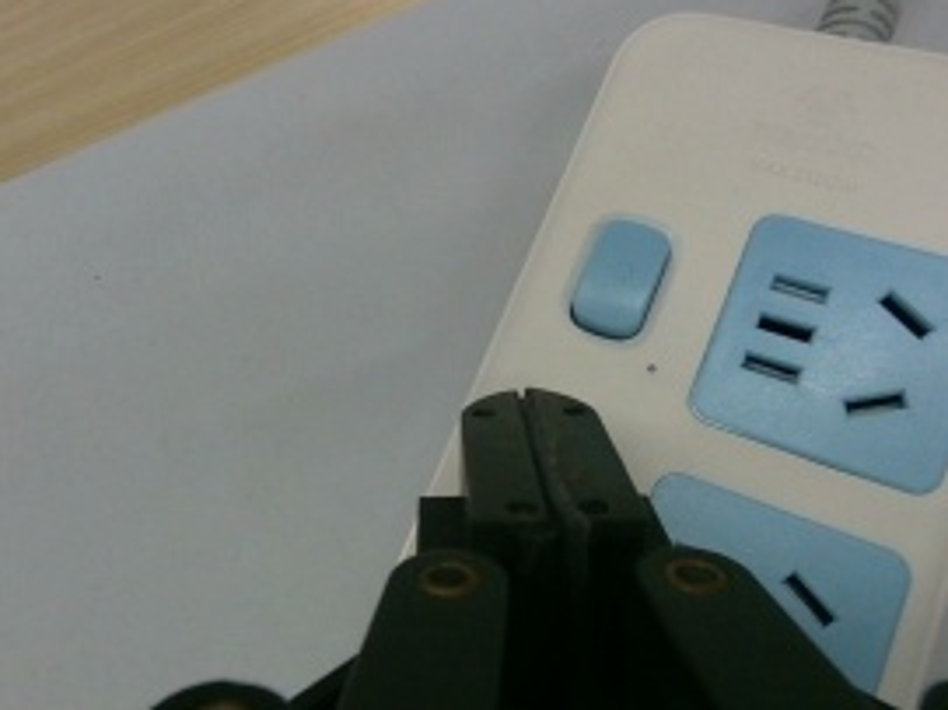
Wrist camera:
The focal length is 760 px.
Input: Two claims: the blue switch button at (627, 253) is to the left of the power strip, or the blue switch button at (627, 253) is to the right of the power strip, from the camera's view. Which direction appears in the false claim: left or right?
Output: right
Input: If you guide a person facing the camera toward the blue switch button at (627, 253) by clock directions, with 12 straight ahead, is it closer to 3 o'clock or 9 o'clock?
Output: 9 o'clock
